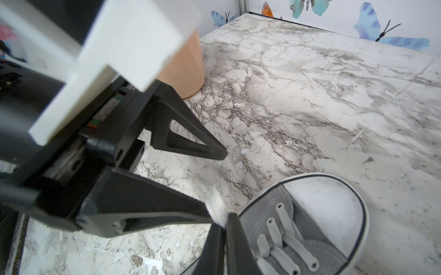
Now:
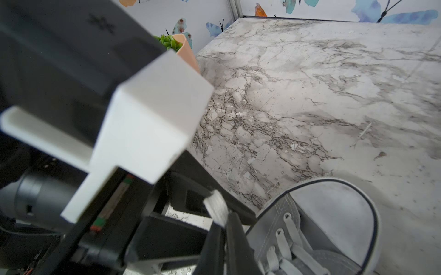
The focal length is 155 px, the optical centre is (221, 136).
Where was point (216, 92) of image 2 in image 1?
[215, 80]
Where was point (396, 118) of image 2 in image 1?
[385, 129]
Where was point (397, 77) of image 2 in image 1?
[389, 92]
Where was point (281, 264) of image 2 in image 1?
[272, 251]
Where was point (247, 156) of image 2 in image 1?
[241, 146]
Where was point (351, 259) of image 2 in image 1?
[340, 251]
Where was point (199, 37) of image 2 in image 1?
[203, 24]
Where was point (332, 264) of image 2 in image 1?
[322, 254]
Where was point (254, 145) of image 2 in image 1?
[250, 137]
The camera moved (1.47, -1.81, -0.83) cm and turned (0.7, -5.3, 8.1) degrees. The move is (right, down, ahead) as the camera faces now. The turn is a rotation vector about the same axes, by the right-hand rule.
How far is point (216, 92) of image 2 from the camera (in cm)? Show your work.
Same point in image 1: (215, 80)
Lens distortion: small
Corrected for the turn = (215, 80) rotated by (-0.7, 5.3, -8.1) degrees = (222, 83)
Shift in y = 83 - 92 = -9 px, too small to triangulate
Depth ≈ 37.8 cm
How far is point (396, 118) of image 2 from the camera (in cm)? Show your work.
Same point in image 1: (385, 129)
Lens distortion: small
Corrected for the turn = (385, 129) rotated by (-0.7, 5.3, -8.1) degrees = (416, 104)
Shift in x = 416 - 396 = 20 px
Pixels from centre = 416 - 221 = 195 px
Depth = (focal length × move right - pixels from centre × move ahead) / shift = (155 × 1.47 - 195 × (-0.83)) / 20 = (227.85 - (-161.85)) / 20 = 389.7 / 20 = 19.5 cm
